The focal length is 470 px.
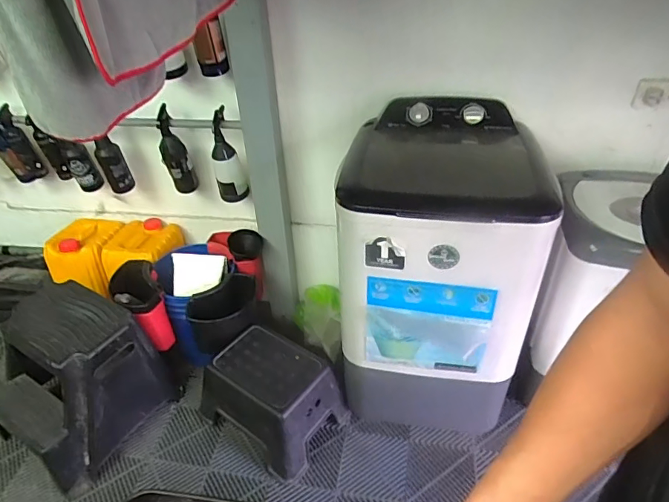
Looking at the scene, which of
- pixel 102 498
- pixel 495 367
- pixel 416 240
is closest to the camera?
pixel 416 240

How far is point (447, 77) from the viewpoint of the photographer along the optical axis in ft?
3.97

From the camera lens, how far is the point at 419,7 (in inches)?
43.15

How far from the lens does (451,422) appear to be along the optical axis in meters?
1.37

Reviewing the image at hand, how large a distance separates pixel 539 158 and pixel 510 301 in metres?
0.49

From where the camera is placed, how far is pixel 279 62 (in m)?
1.21

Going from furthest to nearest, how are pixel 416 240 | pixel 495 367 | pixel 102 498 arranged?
pixel 102 498
pixel 495 367
pixel 416 240

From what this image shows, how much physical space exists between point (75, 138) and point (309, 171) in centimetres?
106.5

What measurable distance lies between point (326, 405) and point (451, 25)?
1.07 m

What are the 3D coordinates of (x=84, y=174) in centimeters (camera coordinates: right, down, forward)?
(-85.4, -25.9, 157.6)

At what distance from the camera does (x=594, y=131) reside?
1278 millimetres

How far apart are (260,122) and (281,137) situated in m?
0.13

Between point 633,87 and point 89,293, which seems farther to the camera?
point 89,293

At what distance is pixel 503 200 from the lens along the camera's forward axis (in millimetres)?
980

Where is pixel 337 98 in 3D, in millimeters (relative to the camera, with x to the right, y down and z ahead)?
(8, -446, 1373)

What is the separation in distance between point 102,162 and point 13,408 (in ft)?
2.59

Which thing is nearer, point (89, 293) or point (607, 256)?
point (607, 256)

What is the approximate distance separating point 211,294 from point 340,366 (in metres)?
0.48

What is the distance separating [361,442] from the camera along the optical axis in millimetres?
1420

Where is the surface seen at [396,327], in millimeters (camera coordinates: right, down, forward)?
(155, 194, 1184)

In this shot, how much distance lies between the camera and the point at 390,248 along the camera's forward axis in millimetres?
1043

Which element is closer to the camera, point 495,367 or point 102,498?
point 495,367

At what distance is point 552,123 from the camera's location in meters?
1.28
